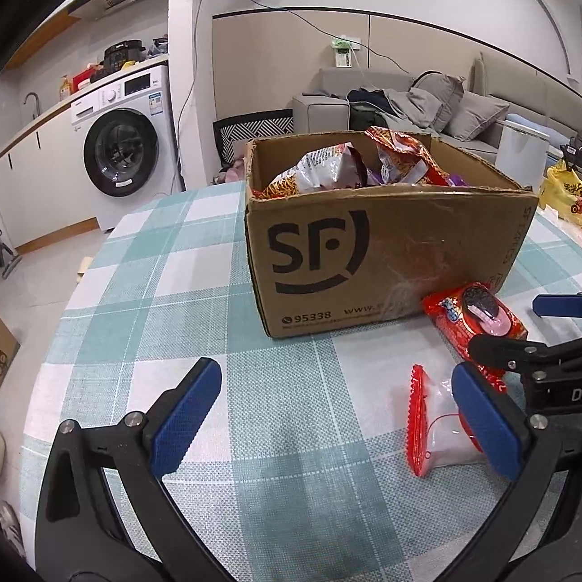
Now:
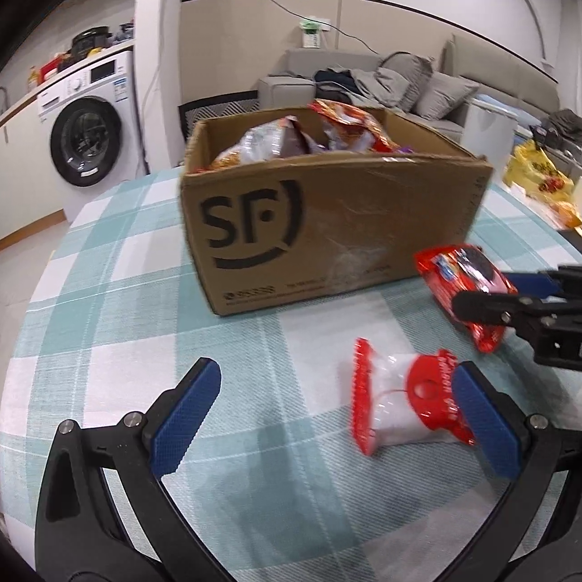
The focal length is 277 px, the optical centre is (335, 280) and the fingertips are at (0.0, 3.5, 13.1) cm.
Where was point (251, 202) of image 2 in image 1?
[319, 230]
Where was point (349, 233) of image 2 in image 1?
[407, 262]
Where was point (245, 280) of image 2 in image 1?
[304, 304]
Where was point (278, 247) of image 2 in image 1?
[341, 275]
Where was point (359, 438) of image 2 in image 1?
[413, 461]
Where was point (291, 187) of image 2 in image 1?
[359, 217]
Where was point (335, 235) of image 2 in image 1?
[395, 264]
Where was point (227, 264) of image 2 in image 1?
[288, 289]
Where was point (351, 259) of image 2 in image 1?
[407, 287]
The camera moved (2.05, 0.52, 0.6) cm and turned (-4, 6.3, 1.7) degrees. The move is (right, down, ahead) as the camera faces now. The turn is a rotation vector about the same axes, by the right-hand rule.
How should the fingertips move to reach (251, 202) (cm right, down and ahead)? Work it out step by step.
In image 1: (319, 230)
Lens distortion: too large to triangulate
Depth by eye ≈ 15.1 cm
Right of the camera ≈ -4.9 cm
Down from the camera ≈ -4.5 cm
Offset = (right, down, depth) − fingertips = (-4.9, -4.5, 15.1) − (0.0, 3.5, 13.1) = (-4.9, -8.0, 2.0) cm
If I closed now, would that point be between the fingertips? no
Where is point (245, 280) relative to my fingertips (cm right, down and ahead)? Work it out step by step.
In image 1: (304, 304)
Lens distortion: too large to triangulate
Depth by eye ≈ 19.2 cm
Right of the camera ≈ -6.5 cm
Down from the camera ≈ 0.0 cm
Offset = (right, down, depth) − fingertips = (-6.5, 0.0, 19.2) − (0.0, 3.5, 13.1) = (-6.5, -3.5, 6.1) cm
If I closed now, would that point be between the fingertips? no
